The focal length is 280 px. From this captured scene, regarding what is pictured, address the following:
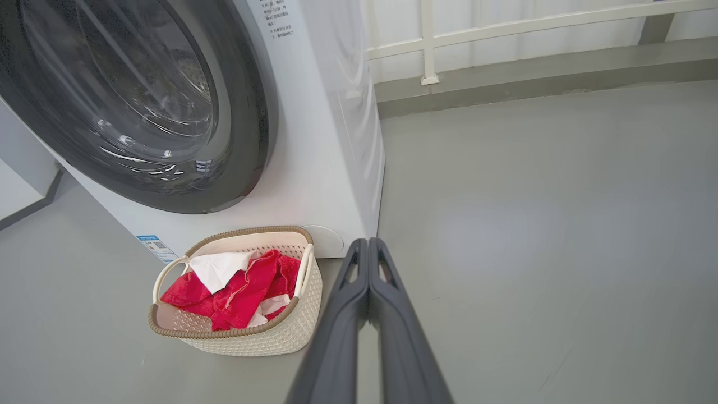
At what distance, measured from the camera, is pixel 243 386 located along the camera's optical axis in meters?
0.499

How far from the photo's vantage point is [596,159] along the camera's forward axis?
0.723 meters

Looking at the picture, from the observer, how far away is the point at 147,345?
24.27 inches

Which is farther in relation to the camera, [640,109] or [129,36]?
[640,109]

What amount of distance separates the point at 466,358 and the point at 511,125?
0.842 metres

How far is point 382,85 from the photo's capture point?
1.291m

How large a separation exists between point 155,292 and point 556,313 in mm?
722

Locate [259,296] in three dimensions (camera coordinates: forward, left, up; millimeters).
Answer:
(528, 188, -136)

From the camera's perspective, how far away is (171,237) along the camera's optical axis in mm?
665

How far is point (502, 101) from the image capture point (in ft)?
3.530

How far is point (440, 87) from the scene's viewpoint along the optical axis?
1.128m

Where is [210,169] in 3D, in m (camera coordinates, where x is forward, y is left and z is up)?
(0.476, 0.256, 0.098)

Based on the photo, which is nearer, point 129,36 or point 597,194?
point 129,36

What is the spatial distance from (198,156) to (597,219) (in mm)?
821

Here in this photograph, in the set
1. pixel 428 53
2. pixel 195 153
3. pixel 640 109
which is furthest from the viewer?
pixel 428 53

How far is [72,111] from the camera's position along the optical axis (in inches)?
17.94

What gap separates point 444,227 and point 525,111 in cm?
67.1

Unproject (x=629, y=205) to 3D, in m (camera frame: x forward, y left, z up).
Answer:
(0.590, -0.609, 0.045)

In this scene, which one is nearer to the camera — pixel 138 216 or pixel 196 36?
pixel 196 36

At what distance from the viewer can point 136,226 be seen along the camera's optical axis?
2.153ft

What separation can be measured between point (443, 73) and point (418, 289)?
110.7 cm

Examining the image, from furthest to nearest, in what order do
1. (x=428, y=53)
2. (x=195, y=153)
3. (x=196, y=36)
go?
(x=428, y=53), (x=195, y=153), (x=196, y=36)

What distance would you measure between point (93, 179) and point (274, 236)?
1.176ft
